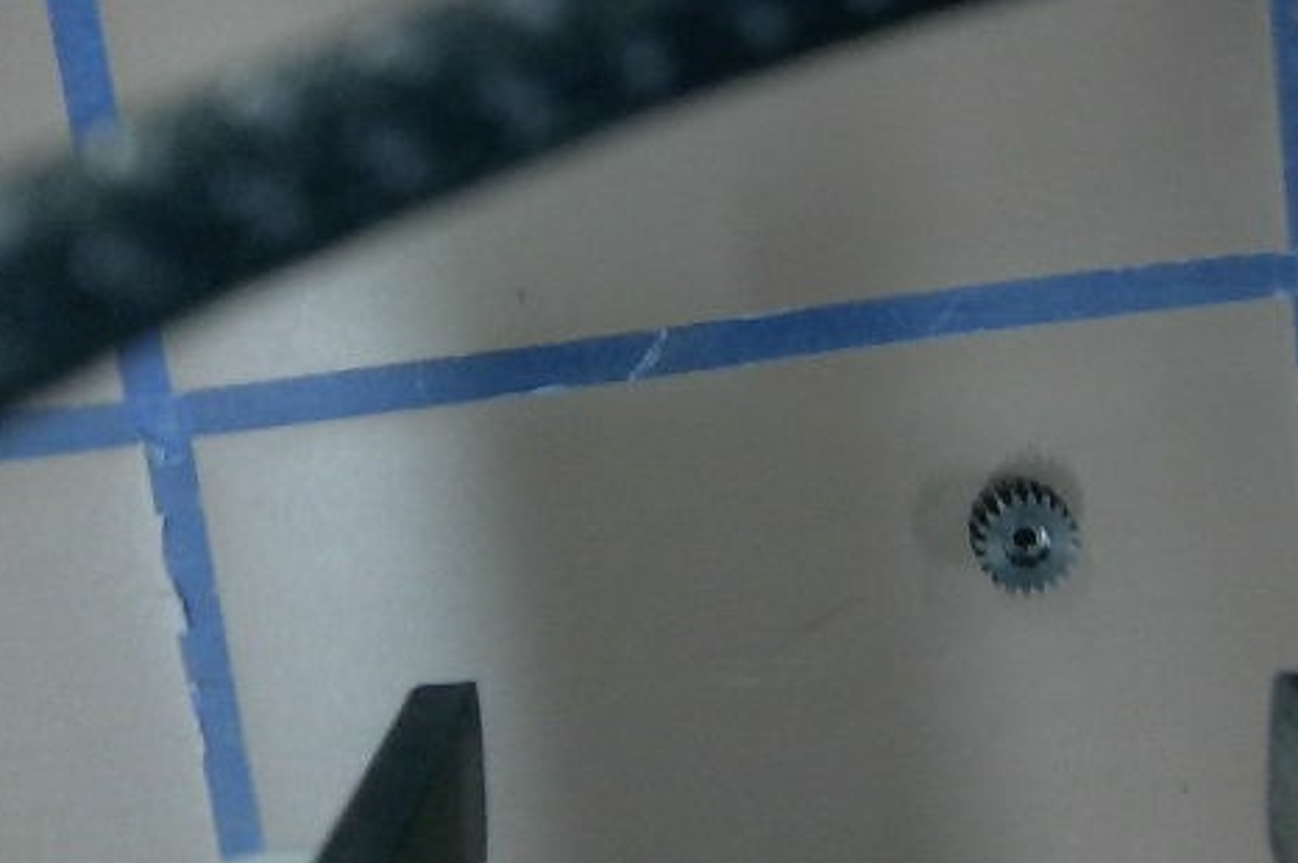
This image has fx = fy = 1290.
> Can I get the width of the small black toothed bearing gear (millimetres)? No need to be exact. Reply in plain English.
I'd put it at 25 mm.
